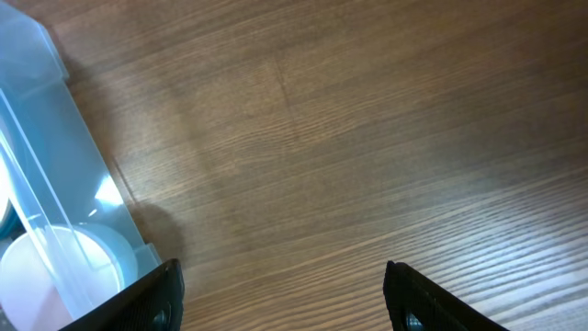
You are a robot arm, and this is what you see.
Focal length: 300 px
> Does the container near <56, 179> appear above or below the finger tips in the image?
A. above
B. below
A. above
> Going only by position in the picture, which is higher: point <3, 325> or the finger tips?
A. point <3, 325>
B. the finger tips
B. the finger tips
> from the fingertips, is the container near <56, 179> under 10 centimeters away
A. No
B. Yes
A. No
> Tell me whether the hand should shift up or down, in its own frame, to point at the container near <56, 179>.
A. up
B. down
B. down
